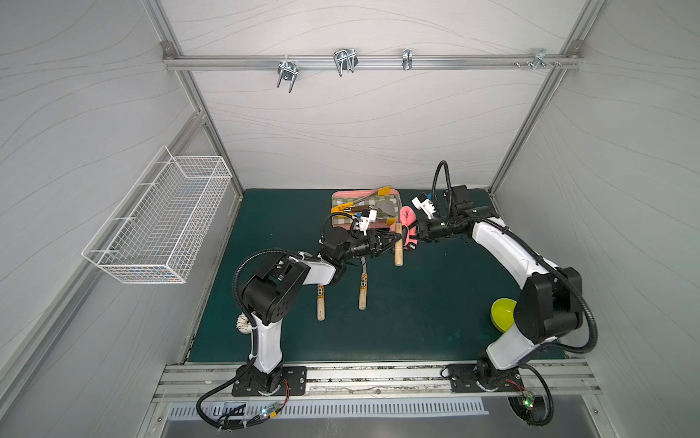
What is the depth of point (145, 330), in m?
0.694
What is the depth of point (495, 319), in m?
0.817
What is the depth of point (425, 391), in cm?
74.5
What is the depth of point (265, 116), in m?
0.984
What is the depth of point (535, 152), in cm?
99.7
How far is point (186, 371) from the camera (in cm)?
77.5
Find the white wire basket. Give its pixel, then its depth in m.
(156, 228), 0.699 m
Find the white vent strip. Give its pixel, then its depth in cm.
(479, 406), 71.7 cm
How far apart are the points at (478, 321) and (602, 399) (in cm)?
35.1
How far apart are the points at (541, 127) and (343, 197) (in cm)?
80.3
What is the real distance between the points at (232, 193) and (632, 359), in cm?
145.0
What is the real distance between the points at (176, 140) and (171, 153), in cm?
7.6
